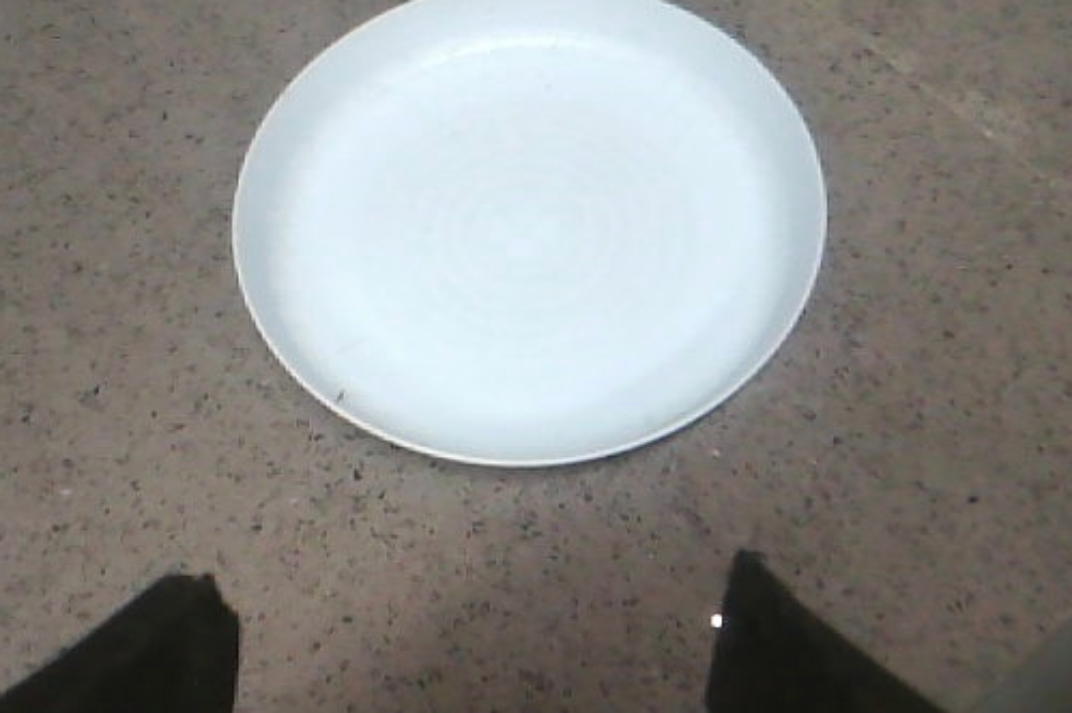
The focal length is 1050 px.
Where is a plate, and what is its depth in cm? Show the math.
Pixel: (531, 205)
Edges: (233, 222), (823, 222)
Apparent span = 823 - 233 = 590 px
Real span ≈ 18.3 cm
Distance from the camera = focal length × real span / apparent span = 1050 × 18.3 / 590 = 32.6 cm
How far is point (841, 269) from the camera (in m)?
0.333
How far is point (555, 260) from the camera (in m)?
0.337
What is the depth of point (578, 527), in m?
0.302
